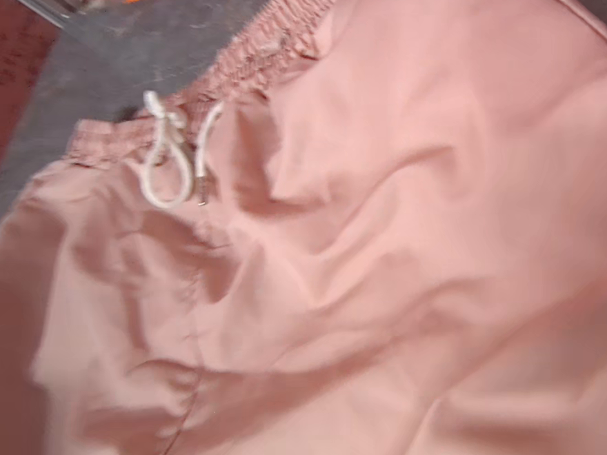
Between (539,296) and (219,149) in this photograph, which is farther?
(219,149)

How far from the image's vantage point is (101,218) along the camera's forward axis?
1.311 ft

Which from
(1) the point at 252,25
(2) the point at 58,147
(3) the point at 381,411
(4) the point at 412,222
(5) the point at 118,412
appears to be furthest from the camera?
(2) the point at 58,147

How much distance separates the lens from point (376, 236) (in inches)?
9.35

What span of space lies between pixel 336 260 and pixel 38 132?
0.472m

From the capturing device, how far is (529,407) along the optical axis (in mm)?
161

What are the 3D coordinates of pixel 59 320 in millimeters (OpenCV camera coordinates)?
(-167, 63, 380)

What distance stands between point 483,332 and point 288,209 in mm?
142

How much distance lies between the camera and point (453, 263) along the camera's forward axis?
21.6 cm

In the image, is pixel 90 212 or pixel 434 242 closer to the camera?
pixel 434 242

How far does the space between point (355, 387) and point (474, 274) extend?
0.246ft

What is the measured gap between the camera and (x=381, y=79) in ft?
0.846

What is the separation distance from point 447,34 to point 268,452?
0.212m

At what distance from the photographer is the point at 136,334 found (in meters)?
0.335

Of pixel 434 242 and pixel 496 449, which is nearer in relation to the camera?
pixel 496 449

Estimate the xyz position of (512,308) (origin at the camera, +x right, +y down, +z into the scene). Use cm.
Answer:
(9.1, 3.3, 18.7)

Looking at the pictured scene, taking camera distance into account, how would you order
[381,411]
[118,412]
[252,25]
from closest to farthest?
[381,411]
[118,412]
[252,25]

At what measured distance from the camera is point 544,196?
0.607ft

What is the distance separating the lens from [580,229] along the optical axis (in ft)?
0.565

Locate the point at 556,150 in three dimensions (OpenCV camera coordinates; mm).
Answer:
(109, -32, 184)

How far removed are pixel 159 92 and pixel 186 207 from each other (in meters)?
0.167

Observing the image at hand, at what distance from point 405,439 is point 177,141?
266 millimetres

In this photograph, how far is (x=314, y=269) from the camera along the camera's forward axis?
0.865 feet
